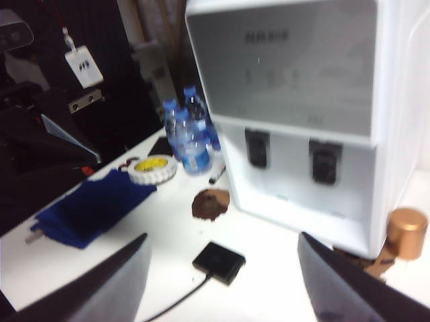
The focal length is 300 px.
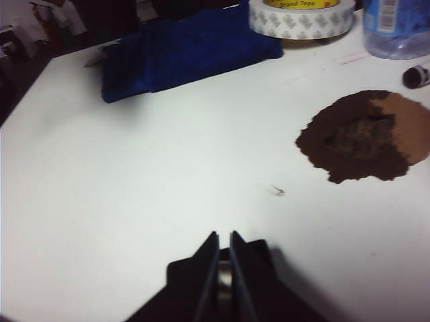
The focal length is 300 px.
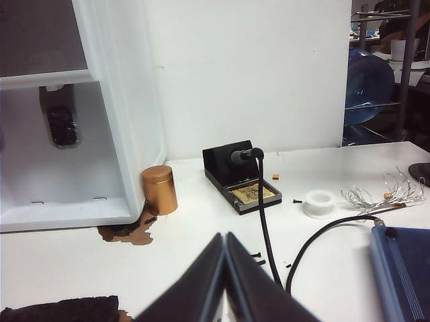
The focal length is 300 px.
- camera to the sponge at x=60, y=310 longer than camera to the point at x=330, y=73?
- No
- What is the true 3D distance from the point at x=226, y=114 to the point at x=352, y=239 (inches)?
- About 14.0 inches
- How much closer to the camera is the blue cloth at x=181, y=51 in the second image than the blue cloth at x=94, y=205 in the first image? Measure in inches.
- 13.7 inches
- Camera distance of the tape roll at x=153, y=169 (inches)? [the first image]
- About 29.8 inches
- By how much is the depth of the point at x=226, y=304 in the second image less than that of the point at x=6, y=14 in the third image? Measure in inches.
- 9.1 inches
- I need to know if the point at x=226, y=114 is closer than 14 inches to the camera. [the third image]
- No
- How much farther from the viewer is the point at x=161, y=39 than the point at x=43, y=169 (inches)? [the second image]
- About 4.5 inches
